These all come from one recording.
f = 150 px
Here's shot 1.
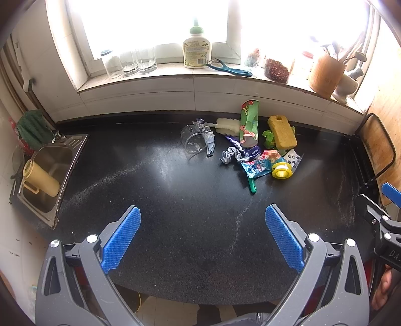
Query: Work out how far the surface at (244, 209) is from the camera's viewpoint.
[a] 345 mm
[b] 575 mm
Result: a
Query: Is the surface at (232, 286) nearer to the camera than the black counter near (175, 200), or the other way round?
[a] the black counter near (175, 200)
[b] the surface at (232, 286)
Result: b
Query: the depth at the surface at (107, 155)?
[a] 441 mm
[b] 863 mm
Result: a
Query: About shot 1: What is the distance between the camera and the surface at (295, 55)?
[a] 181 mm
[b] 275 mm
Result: b
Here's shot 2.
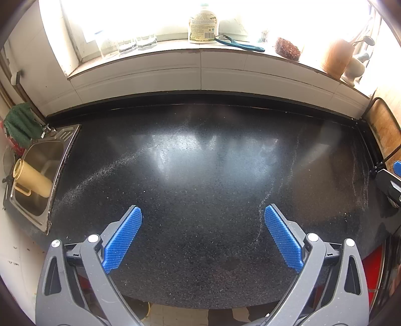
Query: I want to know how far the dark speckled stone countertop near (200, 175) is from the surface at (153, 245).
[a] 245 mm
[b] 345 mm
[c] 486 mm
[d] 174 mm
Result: d
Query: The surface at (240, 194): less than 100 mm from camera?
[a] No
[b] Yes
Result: a
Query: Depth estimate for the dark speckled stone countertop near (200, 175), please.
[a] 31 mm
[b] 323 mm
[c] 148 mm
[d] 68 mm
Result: b
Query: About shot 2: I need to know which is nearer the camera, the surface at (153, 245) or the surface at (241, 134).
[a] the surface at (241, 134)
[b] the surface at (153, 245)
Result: b
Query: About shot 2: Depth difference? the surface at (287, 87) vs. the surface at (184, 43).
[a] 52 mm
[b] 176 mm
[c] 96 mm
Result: a
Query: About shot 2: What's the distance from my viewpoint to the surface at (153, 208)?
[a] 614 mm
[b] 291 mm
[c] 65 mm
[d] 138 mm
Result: b
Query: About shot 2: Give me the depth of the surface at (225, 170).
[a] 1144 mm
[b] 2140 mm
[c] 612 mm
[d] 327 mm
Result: d
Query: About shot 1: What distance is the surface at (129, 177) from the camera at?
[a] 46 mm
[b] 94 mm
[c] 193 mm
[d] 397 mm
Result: d
